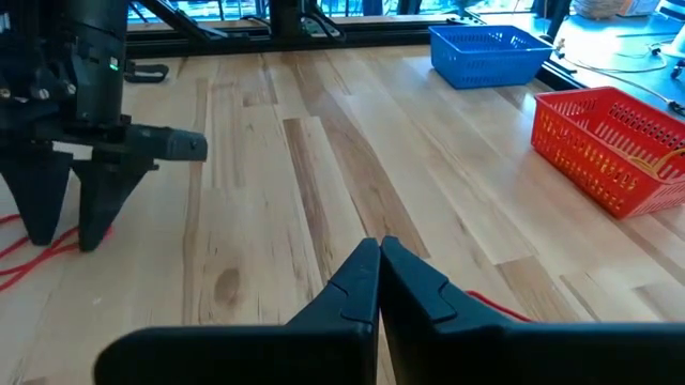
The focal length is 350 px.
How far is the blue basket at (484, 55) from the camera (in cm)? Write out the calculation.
Real size ≈ 16.3 cm
Opposite edges: (431, 57), (548, 57)
Size in pixels = 548 − 431 = 117 px
Depth = focal length × real size / size in pixels = 350 × 16.3 / 117 = 48.8 cm
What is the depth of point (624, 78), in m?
2.719
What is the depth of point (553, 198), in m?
0.333
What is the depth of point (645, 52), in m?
3.187
